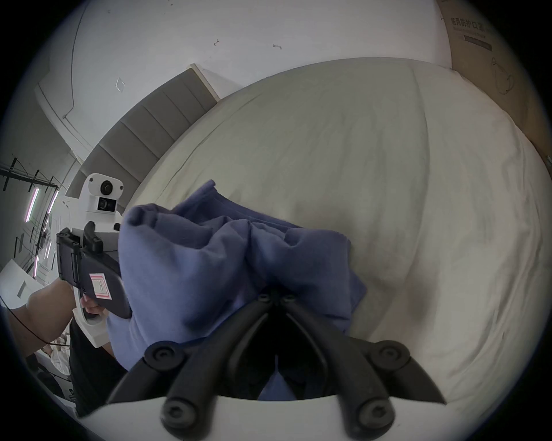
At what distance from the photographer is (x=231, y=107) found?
528mm

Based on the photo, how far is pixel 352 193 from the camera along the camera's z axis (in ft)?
0.43

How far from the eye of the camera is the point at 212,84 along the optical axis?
86.4cm

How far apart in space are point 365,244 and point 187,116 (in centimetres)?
115.8

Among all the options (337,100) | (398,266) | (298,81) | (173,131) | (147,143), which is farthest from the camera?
(173,131)

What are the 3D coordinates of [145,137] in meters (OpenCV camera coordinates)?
(-0.711, -0.450, 0.623)

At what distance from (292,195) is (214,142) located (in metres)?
0.30

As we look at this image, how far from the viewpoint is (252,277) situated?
0.11m

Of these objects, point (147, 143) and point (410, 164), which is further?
point (147, 143)

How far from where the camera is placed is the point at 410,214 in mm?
100

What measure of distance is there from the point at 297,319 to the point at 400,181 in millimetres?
139

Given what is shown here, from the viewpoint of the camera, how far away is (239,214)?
16.0cm

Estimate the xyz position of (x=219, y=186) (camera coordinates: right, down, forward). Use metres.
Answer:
(-0.082, -0.050, 0.227)

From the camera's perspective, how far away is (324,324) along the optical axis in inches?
2.51

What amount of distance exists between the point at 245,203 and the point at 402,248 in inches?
6.23

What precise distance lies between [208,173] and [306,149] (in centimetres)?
18.0

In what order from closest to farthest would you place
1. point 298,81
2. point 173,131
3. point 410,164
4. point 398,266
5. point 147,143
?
1. point 398,266
2. point 410,164
3. point 298,81
4. point 147,143
5. point 173,131

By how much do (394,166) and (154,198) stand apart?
51.1 centimetres

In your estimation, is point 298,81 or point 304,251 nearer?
point 304,251

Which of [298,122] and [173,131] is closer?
[298,122]

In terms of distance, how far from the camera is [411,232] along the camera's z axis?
9.4 cm

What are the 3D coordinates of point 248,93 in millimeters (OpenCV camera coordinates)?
(-125, -583, 591)

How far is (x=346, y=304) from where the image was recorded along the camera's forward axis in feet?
0.28
